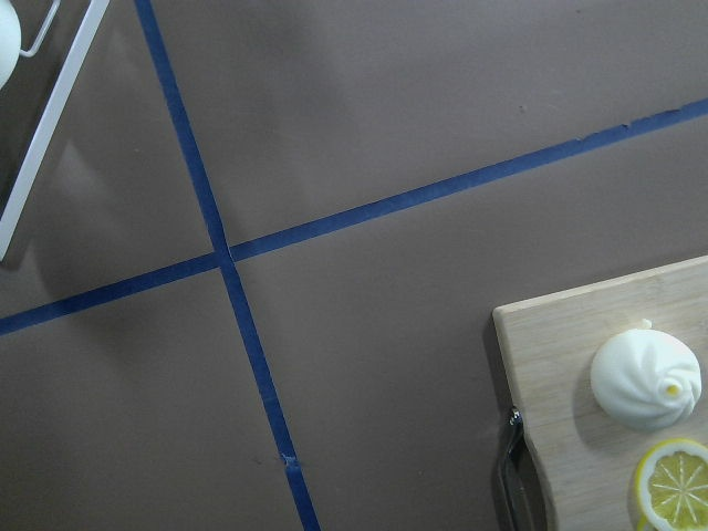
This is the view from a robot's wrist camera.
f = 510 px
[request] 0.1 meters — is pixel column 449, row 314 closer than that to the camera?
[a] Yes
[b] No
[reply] [b]
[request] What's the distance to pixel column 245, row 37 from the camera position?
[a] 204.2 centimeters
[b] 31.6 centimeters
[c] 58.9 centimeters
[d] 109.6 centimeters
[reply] [b]
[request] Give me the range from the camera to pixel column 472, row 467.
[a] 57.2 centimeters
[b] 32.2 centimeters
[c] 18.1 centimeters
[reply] [b]
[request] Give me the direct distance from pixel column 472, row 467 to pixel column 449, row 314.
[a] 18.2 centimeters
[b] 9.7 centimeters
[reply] [b]
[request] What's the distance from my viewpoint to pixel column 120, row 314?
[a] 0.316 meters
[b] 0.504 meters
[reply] [a]
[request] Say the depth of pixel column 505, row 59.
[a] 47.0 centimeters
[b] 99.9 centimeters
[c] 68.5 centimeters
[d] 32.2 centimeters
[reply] [d]
